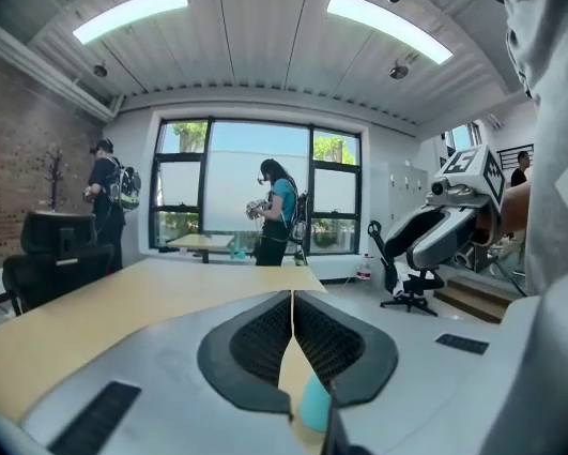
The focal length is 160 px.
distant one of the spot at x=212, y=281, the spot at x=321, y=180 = spot at x=321, y=180
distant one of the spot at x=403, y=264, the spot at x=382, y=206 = spot at x=382, y=206
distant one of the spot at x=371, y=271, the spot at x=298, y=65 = spot at x=371, y=271
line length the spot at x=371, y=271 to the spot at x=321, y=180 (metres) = 1.59
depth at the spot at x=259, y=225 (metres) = 2.47
